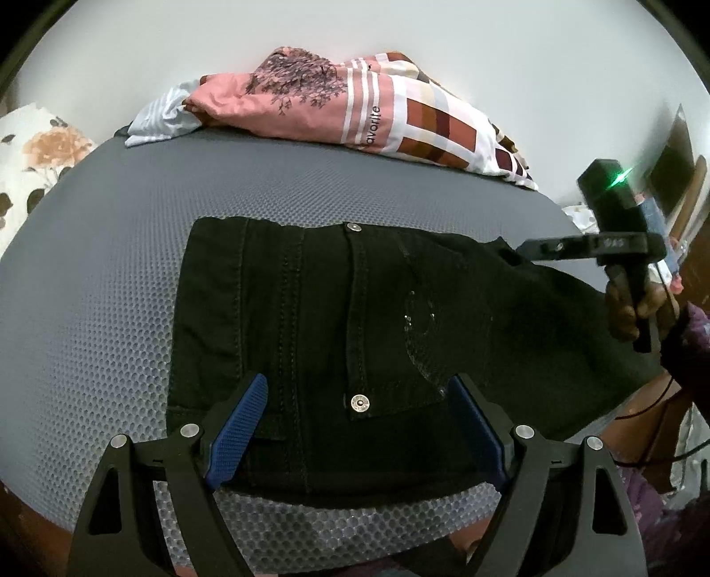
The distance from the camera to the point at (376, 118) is 14 inches.
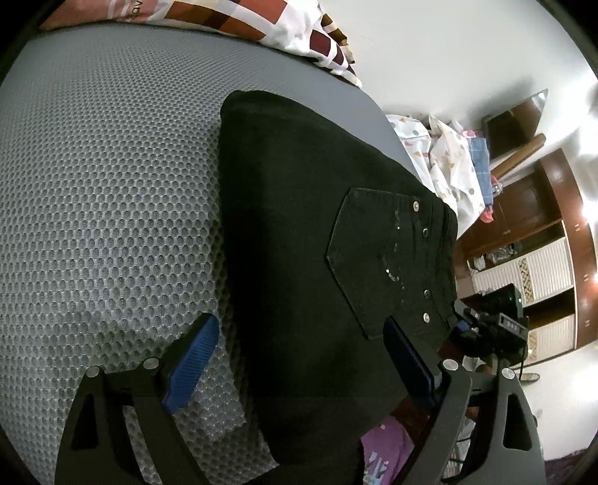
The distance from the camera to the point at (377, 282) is 6 inches.
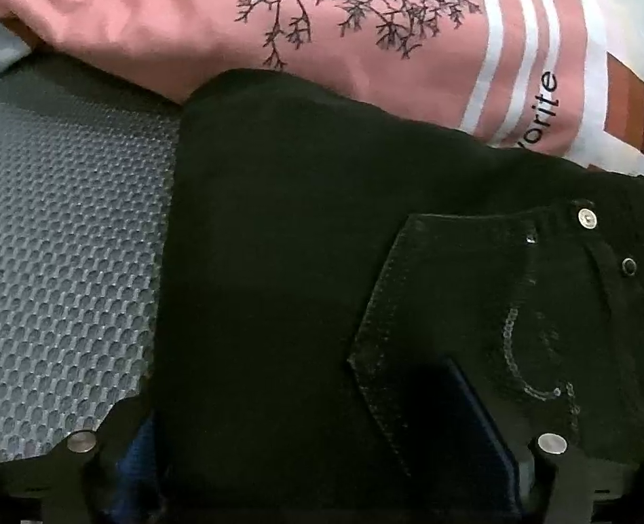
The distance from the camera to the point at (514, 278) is 5 inches.
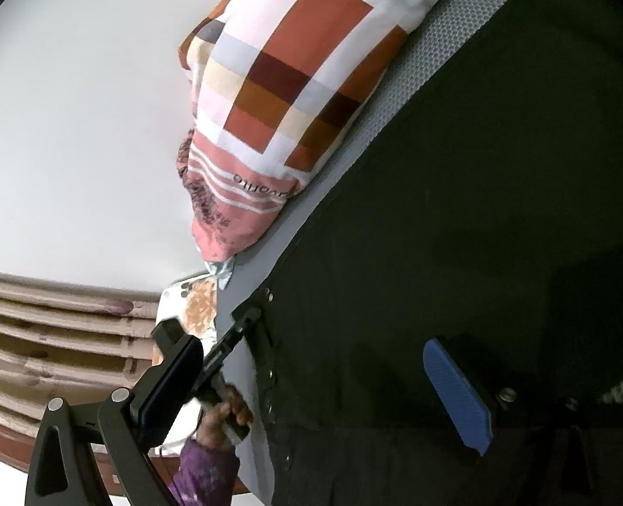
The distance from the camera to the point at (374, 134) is 8 inches.
